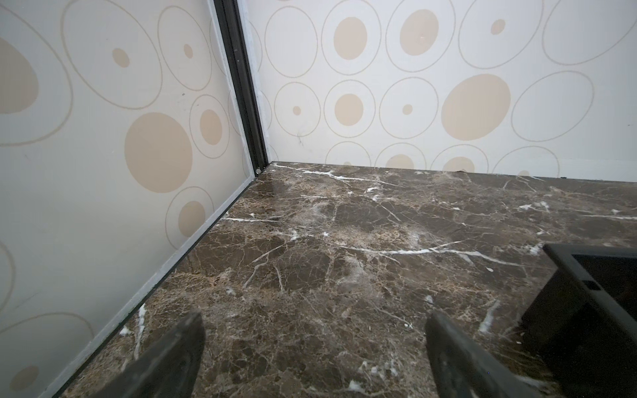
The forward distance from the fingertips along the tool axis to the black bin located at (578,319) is 31mm.
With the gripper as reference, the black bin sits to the right.
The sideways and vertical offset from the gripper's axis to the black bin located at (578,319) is 168mm right and 40mm down.
